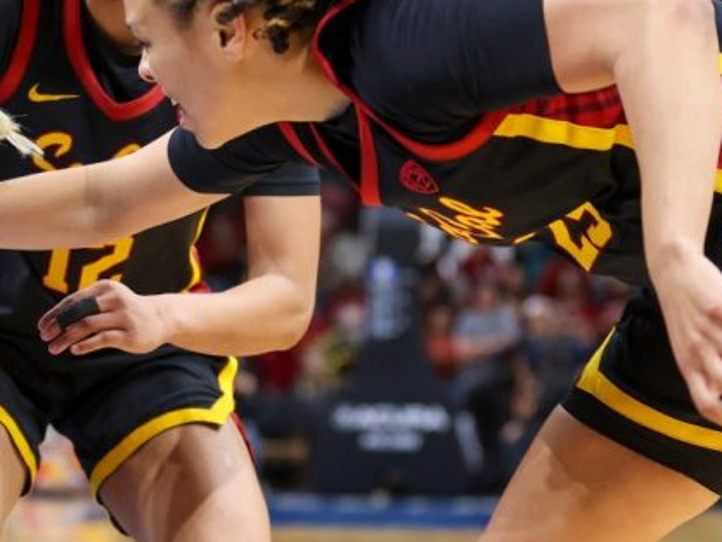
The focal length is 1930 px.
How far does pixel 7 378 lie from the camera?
3.67m

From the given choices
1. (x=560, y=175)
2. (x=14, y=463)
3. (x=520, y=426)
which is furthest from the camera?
(x=520, y=426)

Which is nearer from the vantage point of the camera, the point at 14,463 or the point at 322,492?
the point at 14,463

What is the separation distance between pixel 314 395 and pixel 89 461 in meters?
9.10

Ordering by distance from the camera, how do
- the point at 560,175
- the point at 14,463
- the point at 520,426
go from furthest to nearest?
the point at 520,426, the point at 14,463, the point at 560,175

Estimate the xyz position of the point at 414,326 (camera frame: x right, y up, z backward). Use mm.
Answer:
(320, -334, -11789)

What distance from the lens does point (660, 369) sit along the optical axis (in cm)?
308

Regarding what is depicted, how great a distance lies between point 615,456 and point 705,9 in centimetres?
84

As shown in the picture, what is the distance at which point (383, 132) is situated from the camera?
284 cm

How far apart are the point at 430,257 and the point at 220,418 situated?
33.5 ft

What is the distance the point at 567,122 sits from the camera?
109 inches

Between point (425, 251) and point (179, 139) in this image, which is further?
point (425, 251)

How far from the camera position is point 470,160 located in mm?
2810

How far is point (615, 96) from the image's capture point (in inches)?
108

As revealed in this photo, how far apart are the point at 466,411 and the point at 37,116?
8.88m

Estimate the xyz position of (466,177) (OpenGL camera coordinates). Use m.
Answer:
(0.15, 0.14, -2.85)

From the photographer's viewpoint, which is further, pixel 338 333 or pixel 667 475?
pixel 338 333

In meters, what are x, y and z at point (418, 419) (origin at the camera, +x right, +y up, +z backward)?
(0.35, -0.92, -12.12)

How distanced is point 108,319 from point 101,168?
0.28 metres

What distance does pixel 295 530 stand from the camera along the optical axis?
10.4 m

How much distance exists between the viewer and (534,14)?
259cm

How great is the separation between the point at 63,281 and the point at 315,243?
19.4 inches

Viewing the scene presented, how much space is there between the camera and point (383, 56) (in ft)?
8.83
